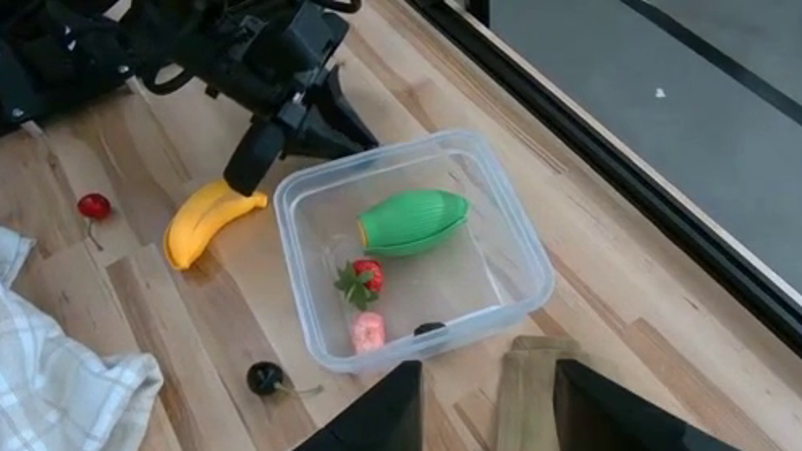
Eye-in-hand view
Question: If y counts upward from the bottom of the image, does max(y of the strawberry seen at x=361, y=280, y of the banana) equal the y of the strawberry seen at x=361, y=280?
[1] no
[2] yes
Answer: 1

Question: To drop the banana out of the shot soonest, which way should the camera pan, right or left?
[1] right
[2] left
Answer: 1

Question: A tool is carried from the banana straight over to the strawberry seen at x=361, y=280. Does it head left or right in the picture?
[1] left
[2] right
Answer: 2

